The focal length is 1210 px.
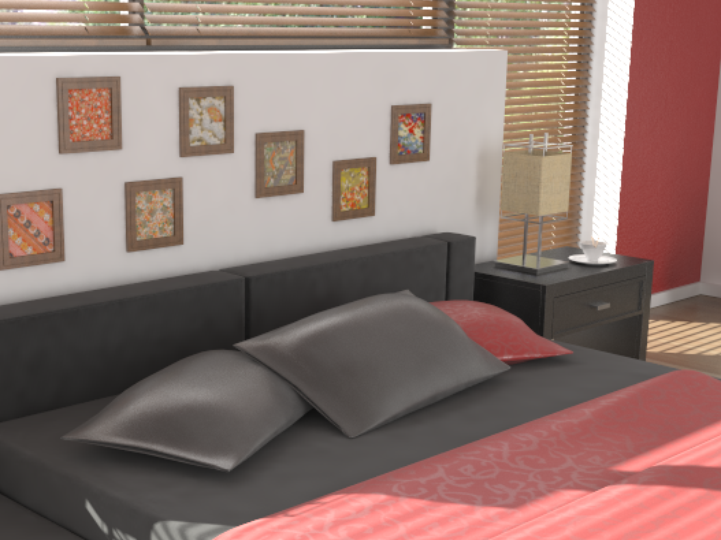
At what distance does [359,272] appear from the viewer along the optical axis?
153 inches

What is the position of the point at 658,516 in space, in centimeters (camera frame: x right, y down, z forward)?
(58, 48, 239)

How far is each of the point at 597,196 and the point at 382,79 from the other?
1.79 metres

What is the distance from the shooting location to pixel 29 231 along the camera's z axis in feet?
10.5

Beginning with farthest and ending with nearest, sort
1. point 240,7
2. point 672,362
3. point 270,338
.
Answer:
point 672,362 → point 240,7 → point 270,338

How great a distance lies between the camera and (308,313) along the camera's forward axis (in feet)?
12.3

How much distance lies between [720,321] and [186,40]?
2943mm

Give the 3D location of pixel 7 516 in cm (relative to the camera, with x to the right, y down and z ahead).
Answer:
(-81, 56, 272)

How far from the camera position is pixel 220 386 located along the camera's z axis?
9.47ft

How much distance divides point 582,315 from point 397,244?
0.79 meters

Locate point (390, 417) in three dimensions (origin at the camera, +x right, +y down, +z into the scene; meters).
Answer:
(0.08, 0.37, 3.05)

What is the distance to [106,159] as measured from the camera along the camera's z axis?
3358 millimetres

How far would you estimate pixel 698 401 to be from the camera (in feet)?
10.5

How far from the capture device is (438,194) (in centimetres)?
442

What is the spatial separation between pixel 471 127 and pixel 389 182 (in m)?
0.47

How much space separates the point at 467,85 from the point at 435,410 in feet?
5.40

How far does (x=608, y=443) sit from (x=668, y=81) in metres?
3.13

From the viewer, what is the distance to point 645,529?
2320mm

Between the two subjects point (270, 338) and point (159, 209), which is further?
point (159, 209)

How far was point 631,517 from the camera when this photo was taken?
2.37 metres

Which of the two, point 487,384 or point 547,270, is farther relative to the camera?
point 547,270

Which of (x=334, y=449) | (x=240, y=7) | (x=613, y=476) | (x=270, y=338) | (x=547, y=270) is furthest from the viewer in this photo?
(x=547, y=270)
